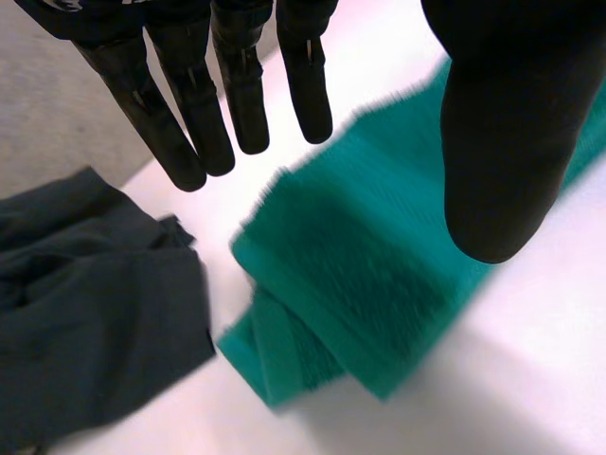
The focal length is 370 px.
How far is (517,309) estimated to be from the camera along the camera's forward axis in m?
0.163

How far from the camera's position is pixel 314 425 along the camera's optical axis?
0.178m

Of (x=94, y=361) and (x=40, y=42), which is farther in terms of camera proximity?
(x=40, y=42)

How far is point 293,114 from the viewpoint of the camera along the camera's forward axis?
427mm

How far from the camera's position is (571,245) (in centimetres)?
16.9

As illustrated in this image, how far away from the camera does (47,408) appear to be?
234 millimetres

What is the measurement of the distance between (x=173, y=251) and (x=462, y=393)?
22.4 centimetres

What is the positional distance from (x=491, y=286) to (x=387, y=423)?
7.9cm

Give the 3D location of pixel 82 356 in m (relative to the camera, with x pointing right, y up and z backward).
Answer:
(-0.146, -0.083, -0.243)

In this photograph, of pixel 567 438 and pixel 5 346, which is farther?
pixel 5 346

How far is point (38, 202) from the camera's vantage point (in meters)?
0.353

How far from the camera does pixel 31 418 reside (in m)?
0.232

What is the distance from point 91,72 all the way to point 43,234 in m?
0.302

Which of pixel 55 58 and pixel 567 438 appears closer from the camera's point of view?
pixel 567 438

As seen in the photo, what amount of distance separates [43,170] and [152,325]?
0.418 metres

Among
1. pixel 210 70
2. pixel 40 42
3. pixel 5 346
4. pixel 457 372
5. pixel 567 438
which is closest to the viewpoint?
pixel 567 438

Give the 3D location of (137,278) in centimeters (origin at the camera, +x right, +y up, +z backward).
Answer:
(-12.3, -3.5, -27.3)

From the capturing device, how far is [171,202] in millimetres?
434

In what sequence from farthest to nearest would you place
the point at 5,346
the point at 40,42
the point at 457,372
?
the point at 40,42, the point at 5,346, the point at 457,372

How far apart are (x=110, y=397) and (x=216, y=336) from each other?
0.254 ft

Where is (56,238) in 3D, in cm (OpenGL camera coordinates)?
(-20.4, -0.6, -30.4)

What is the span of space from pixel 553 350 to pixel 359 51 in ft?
1.333

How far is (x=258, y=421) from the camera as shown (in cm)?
19.6
